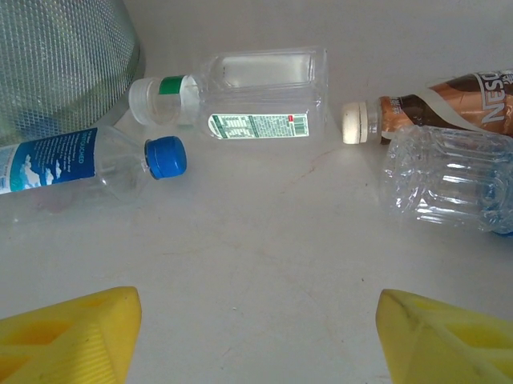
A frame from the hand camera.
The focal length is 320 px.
**If the robot exchanged the positions of the blue-capped bottle at (91,167) and the orange-brown bottle at (474,102), would the blue-capped bottle at (91,167) appear on the right or left of the orange-brown bottle at (474,102)?**
Right.

**After mirroring the image left-to-right, is the orange-brown bottle at (474,102) on the right or left side?**
Left.

